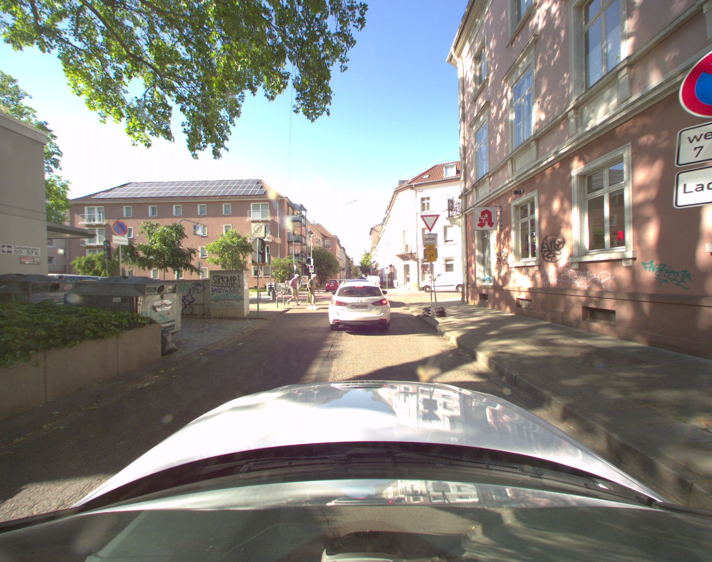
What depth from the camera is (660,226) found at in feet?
14.7

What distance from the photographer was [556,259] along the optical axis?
6.81 metres

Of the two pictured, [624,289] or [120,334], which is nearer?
[120,334]

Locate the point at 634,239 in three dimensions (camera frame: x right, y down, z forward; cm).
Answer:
(504, -72, 491)

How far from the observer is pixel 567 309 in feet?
21.1

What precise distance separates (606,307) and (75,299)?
35.8ft

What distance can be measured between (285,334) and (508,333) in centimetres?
582

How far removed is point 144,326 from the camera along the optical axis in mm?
5027

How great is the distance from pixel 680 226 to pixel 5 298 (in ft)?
41.2

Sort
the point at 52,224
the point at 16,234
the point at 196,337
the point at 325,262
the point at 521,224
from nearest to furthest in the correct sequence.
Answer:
the point at 196,337
the point at 521,224
the point at 16,234
the point at 52,224
the point at 325,262

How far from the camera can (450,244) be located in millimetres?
29652

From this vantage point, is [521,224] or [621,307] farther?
[521,224]

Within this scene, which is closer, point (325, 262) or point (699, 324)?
point (699, 324)

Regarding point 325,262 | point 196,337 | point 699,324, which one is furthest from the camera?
point 325,262

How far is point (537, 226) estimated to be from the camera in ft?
24.7

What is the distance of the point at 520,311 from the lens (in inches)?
328

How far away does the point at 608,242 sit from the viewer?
5580 millimetres

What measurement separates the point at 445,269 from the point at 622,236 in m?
25.4

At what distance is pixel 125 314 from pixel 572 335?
28.6ft

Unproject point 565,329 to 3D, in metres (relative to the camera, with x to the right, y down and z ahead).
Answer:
(4.66, 1.12, 6.08)

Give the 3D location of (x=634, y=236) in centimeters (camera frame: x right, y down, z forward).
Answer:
(504, -79, 491)

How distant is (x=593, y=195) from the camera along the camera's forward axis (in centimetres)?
590

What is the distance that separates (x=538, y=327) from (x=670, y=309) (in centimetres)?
231
